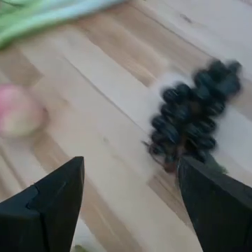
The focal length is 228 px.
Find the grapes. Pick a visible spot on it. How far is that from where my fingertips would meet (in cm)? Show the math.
Where the fingertips would meet: pixel (134, 165), depth: about 10.9 cm
Grapes: pixel (191, 111), depth: about 23.4 cm
Forward = object depth - fingertip depth = 23.4 - 10.9 = 12.5 cm
Right of the fingertips: about 7.2 cm
Down from the fingertips: about -3.4 cm
Total distance = sqrt(forward^2 + right^2 + down^2) = sqrt(12.5^2 + 7.2^2 + (-3.4)^2) = 14.8 cm
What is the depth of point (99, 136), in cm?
30.2
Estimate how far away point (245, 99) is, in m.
0.252
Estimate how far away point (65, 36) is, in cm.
35.6
